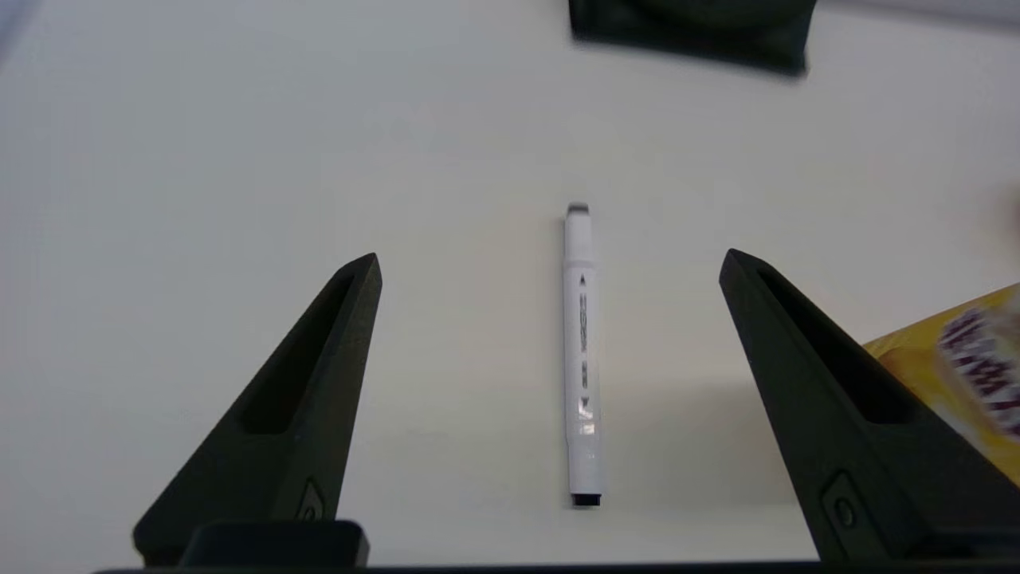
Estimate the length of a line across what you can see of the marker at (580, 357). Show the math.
True size ≈ 16.2 cm
Endpoints: (575, 204), (585, 506)
Size in the image = √((585 − 575)² + (506 − 204)²) = 302 px
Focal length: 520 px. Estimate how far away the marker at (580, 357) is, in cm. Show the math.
Depth = focal length × true size ÷ size in the image = 520 × 16.2 ÷ 302 = 27.9 cm
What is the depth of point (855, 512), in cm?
7.3
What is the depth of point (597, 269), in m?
0.288
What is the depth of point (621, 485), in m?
0.244
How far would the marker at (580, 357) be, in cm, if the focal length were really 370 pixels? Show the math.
Depth = focal length × true size ÷ size in the image = 370 × 16.2 ÷ 302 = 19.8 cm
